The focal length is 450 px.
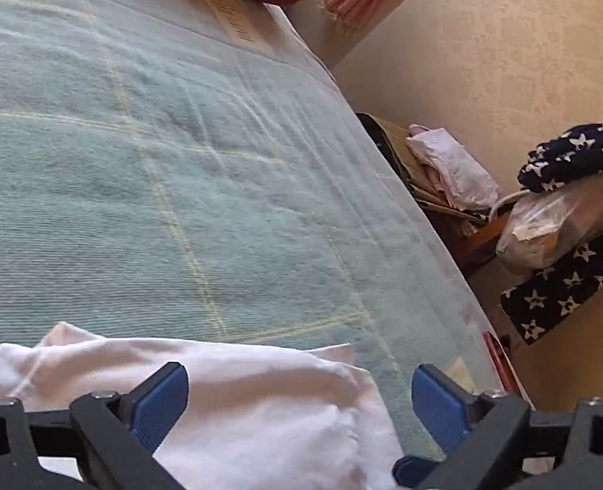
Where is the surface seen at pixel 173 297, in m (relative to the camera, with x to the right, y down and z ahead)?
(-0.065, 0.026, 0.223)

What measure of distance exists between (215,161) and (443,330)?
27.3 cm

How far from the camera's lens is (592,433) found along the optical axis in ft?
0.248

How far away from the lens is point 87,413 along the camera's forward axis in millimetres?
84

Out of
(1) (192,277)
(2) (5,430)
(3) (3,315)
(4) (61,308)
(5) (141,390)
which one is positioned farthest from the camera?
(1) (192,277)

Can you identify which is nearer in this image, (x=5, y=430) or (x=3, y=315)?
(x=5, y=430)

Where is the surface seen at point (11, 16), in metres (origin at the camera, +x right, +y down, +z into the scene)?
(-0.213, -0.172, 0.252)

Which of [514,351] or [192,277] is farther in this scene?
[514,351]

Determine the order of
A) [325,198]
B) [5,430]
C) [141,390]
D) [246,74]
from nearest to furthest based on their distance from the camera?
[5,430]
[141,390]
[325,198]
[246,74]

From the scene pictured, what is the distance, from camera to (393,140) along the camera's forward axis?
3.695 feet

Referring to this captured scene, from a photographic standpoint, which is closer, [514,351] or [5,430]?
[5,430]

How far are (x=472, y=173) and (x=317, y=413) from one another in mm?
1121

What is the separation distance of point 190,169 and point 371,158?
33.3 cm

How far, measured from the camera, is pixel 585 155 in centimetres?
84.1

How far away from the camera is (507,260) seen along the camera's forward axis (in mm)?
918

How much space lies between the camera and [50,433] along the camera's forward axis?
3.20 inches

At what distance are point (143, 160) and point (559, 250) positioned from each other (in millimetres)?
894

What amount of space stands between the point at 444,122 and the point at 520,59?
0.370 metres

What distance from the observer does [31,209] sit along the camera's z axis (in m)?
0.189

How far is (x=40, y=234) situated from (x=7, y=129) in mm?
72

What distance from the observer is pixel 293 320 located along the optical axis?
0.281 meters

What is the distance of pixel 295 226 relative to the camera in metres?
0.349

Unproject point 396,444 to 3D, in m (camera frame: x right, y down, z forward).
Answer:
(0.055, 0.114, 0.238)
